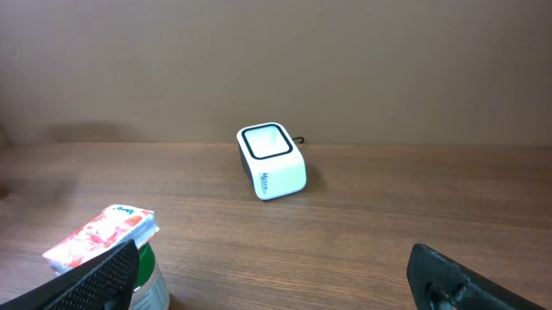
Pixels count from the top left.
What is the Euclidean distance from the gripper fingertips to the white barcode scanner?
Options: 163.0 centimeters | 352.9 centimeters | 34.8 centimeters | 75.3 centimeters
34.8 centimeters
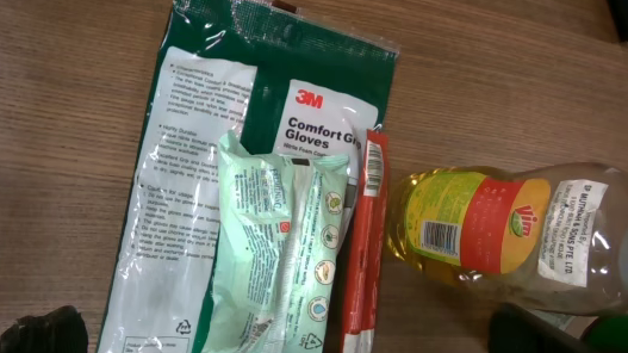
What is the Euclidean distance from the gripper fingertips to the pale green wipes packet at (283, 191)?
Options: 10.5 centimeters | 21.4 centimeters | 5.1 centimeters | 43.9 centimeters
10.5 centimeters
